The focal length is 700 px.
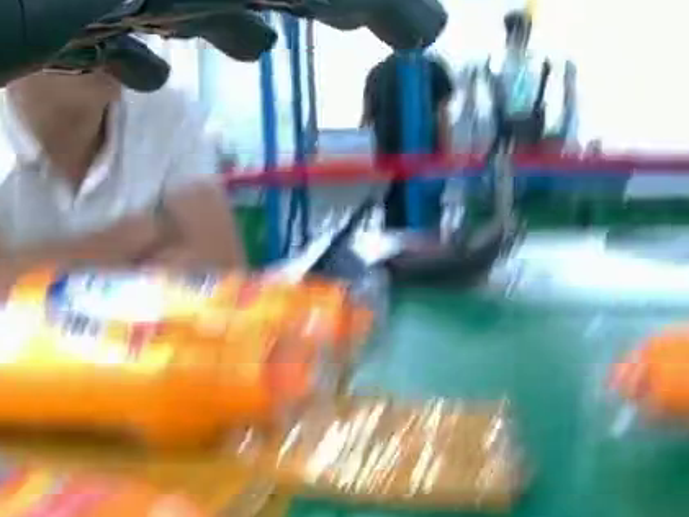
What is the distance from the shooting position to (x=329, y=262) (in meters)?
0.86

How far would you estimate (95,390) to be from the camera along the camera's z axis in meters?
0.38

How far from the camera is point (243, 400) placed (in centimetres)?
38.8

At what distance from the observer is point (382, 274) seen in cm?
80.6

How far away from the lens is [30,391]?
383 millimetres

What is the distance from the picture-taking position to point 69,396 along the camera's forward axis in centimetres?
38.0

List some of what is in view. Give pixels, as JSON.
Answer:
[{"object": "sheet bottle", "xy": [85, 354]}]

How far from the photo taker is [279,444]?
0.39 m

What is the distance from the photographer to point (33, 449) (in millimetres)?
404
